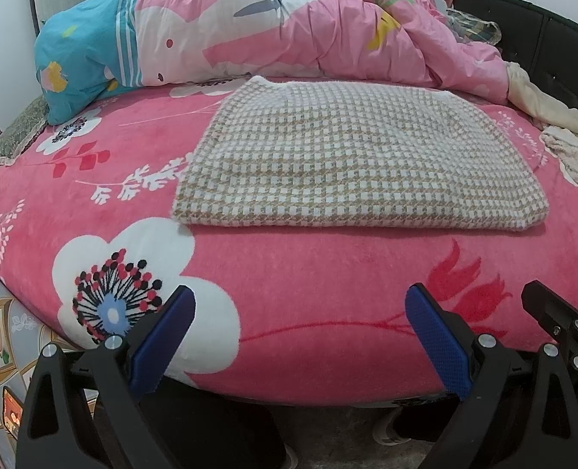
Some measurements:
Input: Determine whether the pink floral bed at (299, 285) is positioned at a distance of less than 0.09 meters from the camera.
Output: no
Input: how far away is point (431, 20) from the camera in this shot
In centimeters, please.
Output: 38.6 centimeters
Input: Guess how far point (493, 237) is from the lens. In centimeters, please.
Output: 23.2 centimeters
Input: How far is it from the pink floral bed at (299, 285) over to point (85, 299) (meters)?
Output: 0.225 meters
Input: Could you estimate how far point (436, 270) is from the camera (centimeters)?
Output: 21.9 centimeters
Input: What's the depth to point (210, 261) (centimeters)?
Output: 23.5 centimeters
